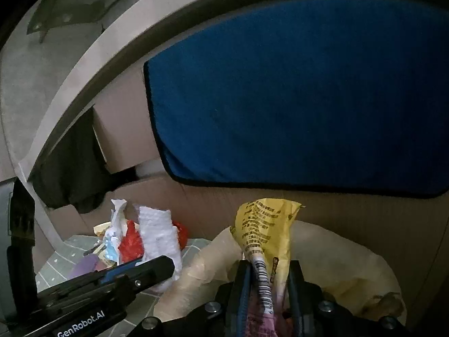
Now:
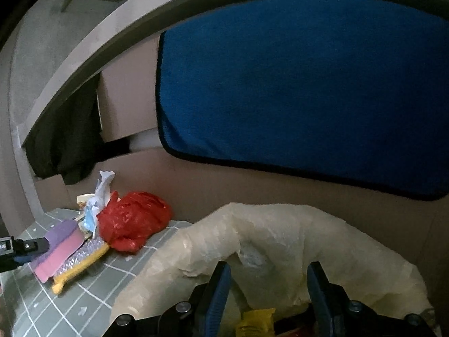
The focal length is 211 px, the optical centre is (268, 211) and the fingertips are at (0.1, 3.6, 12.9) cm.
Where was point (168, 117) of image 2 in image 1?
[169, 148]
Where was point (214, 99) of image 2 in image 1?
[212, 126]
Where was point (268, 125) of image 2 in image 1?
[270, 146]
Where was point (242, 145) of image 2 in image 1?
[247, 168]
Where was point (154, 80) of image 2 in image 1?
[148, 113]
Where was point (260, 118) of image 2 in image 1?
[260, 140]
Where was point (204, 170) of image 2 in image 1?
[213, 193]
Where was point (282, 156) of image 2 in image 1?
[287, 173]
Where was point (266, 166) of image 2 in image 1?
[272, 184]
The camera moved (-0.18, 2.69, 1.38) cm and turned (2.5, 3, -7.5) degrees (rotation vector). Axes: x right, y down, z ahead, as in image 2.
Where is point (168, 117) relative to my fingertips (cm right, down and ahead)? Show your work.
Match in image 1: (169, 148)
Lens distortion: too large to triangulate
Depth by eye ≈ 20.5 cm
Right of the camera ≈ -11.5 cm
Down from the camera ≈ -10.8 cm
Offset = (right, down, depth) − fingertips = (-11.5, -10.8, 20.5) − (0.1, 3.6, 12.9) = (-11.6, -14.4, 7.6) cm
Between the fingers? no
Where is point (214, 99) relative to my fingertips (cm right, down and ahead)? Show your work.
Match in image 1: (212, 126)
Lens distortion: too large to triangulate
Depth by eye ≈ 18.6 cm
Right of the camera ≈ -5.5 cm
Down from the camera ≈ -11.2 cm
Offset = (right, down, depth) − fingertips = (-5.5, -11.2, 18.6) − (0.1, 3.6, 12.9) = (-5.6, -14.8, 5.7) cm
Between the fingers? no
